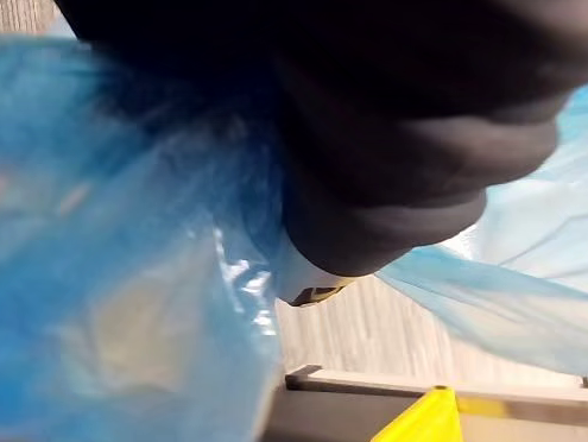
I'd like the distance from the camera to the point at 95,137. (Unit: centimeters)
11.4 centimeters
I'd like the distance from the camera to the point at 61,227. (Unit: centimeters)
11.4 centimeters
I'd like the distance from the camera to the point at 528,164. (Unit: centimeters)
6.7 centimeters
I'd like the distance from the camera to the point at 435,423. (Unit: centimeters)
57.1 centimeters
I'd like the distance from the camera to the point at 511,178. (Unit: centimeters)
7.1 centimeters
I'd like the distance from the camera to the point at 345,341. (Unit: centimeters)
106.2 centimeters
